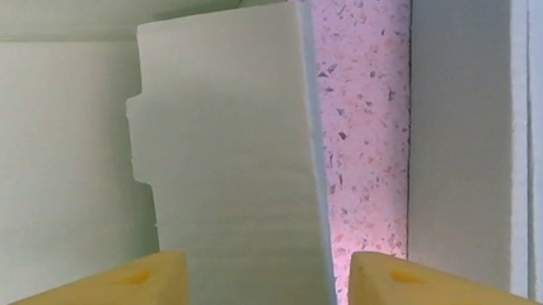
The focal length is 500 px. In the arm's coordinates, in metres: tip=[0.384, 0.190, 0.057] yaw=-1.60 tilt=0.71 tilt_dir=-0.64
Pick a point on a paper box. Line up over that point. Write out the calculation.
Paper box: at (537, 159)
Going straight down, the gripper lands at: (243, 263)
Gap right in the picture: about 0.079 m
Gap up in the picture: about 0.020 m
Picture right, in the arm's axes = (cos(yaw), sin(yaw)) = (cos(-1.60), sin(-1.60)) = (-0.029, -1.000)
Picture up, in the arm's axes = (-sin(yaw), cos(yaw)) = (1.000, -0.029)
Move = gap right * picture right + gap up * picture up = 0.079 * (-0.029, -1.000) + 0.020 * (1.000, -0.029) = (0.018, -0.080) m
New position = tip + move = (0.384, 0.190) + (0.018, -0.080) = (0.402, 0.110) m
Distance to move = sqrt(0.018^2 + (-0.080)^2) = 0.082 m
Lined up before moving (within 0.02 m)? 0.082 >= 0.02, so no
